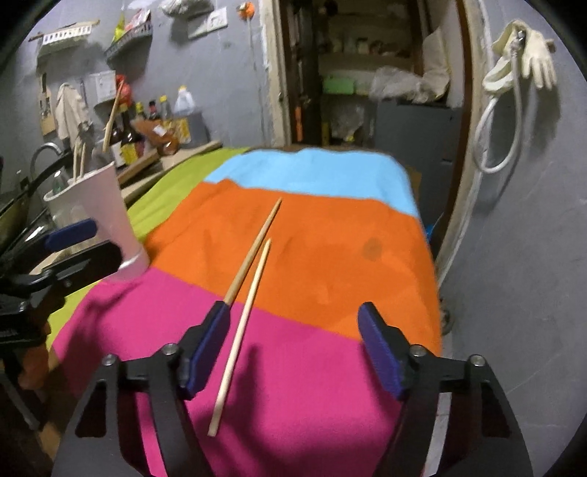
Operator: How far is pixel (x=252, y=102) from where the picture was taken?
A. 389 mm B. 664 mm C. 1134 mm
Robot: B
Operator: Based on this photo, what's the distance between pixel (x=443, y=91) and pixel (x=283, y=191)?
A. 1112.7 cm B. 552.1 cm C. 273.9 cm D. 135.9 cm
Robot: D
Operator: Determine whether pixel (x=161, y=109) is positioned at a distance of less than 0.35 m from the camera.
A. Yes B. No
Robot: B
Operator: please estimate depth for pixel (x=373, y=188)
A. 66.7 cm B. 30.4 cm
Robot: B
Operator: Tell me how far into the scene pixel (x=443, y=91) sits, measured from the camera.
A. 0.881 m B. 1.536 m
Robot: A
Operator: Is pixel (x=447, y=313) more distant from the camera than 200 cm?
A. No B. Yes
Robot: A
